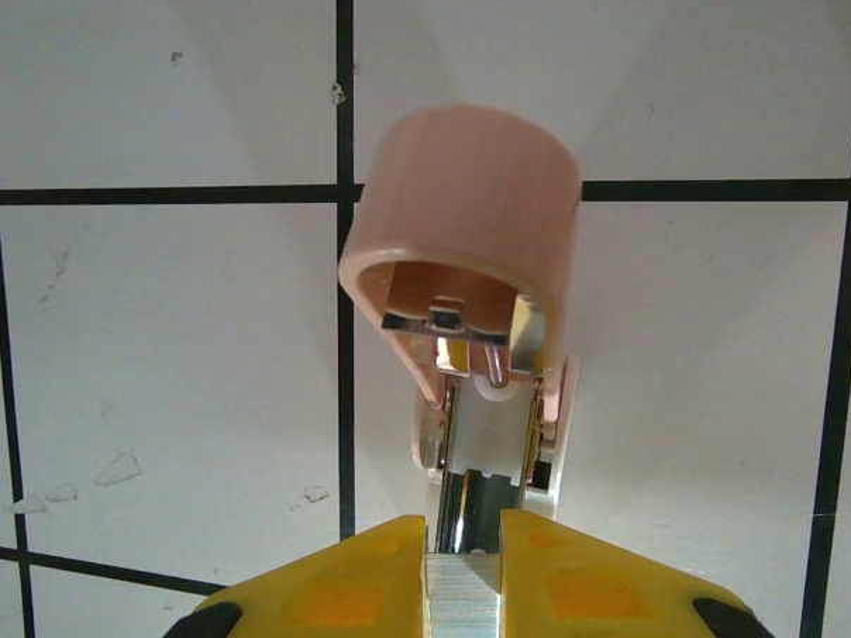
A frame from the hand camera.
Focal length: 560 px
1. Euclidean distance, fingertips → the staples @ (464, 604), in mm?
11 mm
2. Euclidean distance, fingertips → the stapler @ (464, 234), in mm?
62 mm
